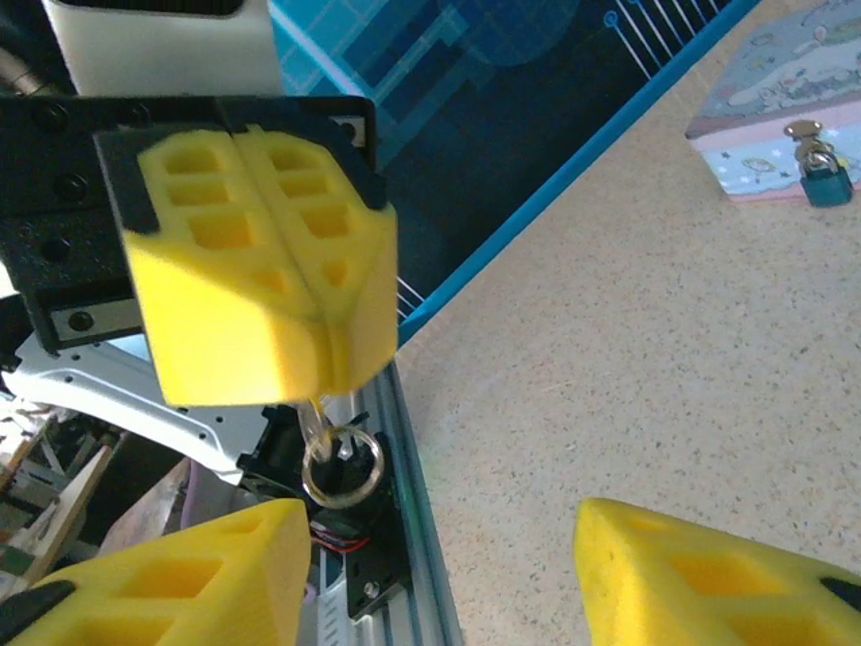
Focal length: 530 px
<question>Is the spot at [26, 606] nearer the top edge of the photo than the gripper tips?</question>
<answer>No.</answer>
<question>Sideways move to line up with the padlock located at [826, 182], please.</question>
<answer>Just about 26.7 centimeters right.</answer>
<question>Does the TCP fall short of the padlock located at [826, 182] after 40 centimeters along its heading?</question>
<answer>no</answer>
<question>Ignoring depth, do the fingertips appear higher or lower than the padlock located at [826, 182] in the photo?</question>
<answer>In the photo, the fingertips appear lower than the padlock located at [826, 182].</answer>
